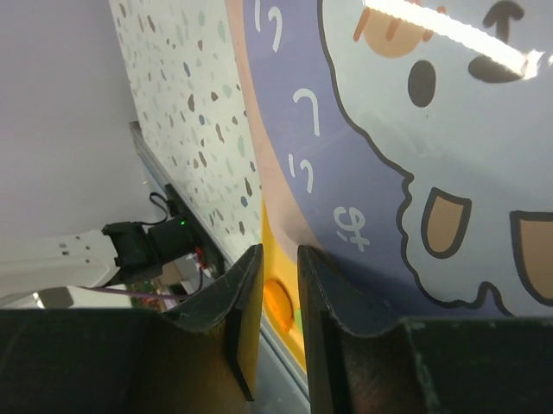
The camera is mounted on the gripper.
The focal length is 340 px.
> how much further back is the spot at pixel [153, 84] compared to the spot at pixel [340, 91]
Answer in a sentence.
The spot at pixel [153, 84] is more remote from the camera than the spot at pixel [340, 91] by 371 mm.
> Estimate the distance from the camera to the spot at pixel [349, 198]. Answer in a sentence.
The spot at pixel [349, 198] has a depth from the camera of 108 mm.
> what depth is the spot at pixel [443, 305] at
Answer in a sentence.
Along the camera's viewing axis, the spot at pixel [443, 305] is 94 mm out.
